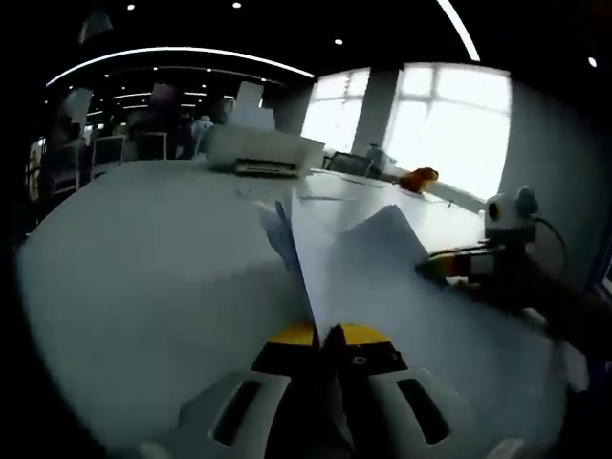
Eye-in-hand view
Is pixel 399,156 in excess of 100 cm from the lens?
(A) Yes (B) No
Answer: A
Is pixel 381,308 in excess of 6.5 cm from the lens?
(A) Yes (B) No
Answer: A
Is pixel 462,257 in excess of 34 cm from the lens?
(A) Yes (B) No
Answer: B
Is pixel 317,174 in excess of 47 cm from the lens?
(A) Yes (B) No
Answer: A
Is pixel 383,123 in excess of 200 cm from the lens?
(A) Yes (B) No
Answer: A
